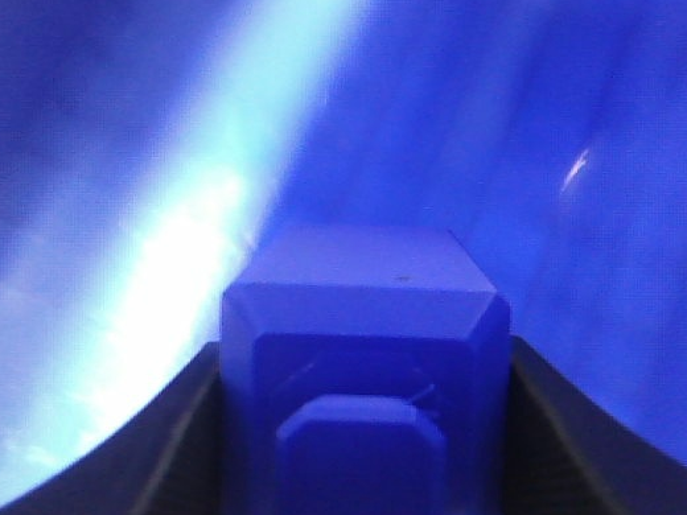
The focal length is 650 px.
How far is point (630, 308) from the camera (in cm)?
28.3
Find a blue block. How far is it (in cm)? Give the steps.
Position in the image: (366, 333)
Edges: (225, 394), (504, 394)
Apparent size = 504 - 225 = 279 px
True size ≈ 4.3 cm
Depth = focal length × true size / apparent size = 650 × 4.3 / 279 = 10.0 cm
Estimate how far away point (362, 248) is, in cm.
13.6
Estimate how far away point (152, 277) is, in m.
0.30
